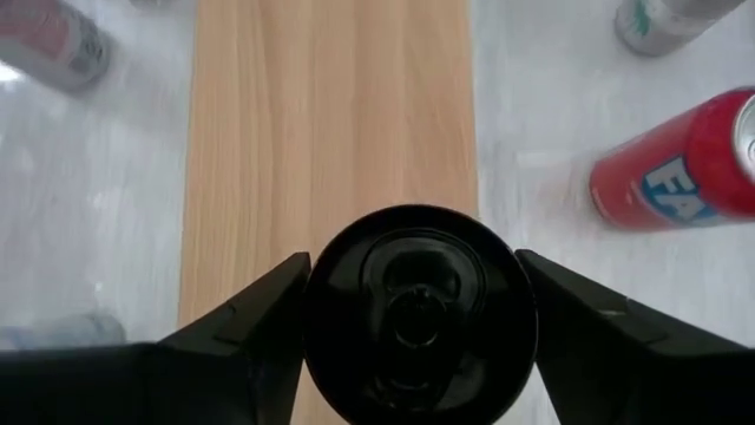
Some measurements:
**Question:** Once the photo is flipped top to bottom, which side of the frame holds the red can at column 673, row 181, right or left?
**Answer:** right

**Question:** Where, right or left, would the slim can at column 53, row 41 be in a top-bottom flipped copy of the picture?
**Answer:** left

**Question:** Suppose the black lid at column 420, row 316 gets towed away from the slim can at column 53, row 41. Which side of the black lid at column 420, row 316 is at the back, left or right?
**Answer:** left

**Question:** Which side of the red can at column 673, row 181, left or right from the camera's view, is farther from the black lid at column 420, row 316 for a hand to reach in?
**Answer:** right

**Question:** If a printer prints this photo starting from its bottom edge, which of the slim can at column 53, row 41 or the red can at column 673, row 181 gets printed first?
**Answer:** the red can

